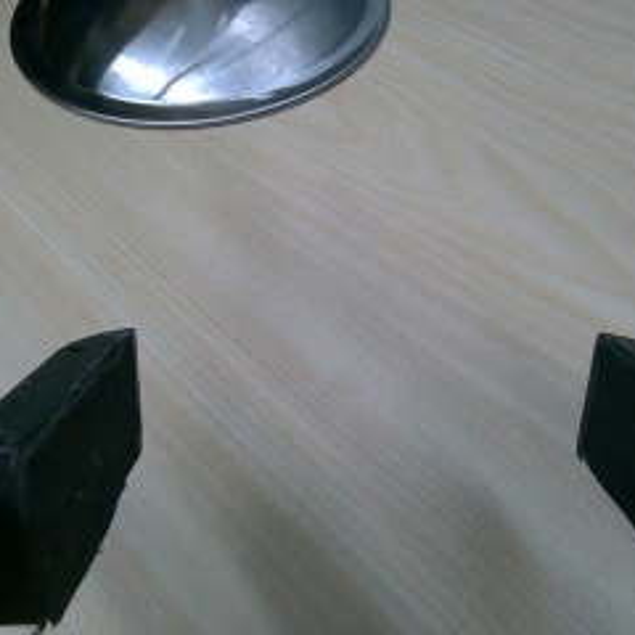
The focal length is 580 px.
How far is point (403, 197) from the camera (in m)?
0.17
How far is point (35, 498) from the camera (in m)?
0.06
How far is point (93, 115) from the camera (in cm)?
19.5
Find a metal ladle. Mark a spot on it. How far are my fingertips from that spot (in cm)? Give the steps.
Where the fingertips would meet: pixel (348, 350), depth ≈ 11.2 cm
Metal ladle: pixel (146, 62), depth ≈ 20.4 cm
Ahead = object depth − fingertip depth = 20.4 − 11.2 = 9.2 cm
Right of the fingertips ≈ -6.5 cm
Down from the fingertips ≈ -9.7 cm
Straight-line distance = √(ahead² + right² + down²) = √(9.2² + (-6.5)² + (-9.7)²) = 14.9 cm
